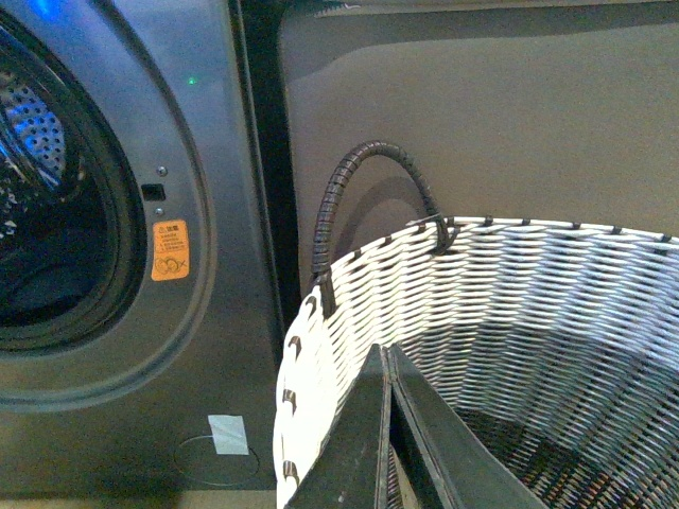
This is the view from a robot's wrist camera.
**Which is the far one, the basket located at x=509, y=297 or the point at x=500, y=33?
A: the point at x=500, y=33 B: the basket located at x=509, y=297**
B

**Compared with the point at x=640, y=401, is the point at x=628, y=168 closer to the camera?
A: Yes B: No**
A

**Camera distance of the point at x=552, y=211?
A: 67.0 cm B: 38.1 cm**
B

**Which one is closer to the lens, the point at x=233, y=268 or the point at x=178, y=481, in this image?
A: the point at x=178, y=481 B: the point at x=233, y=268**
B

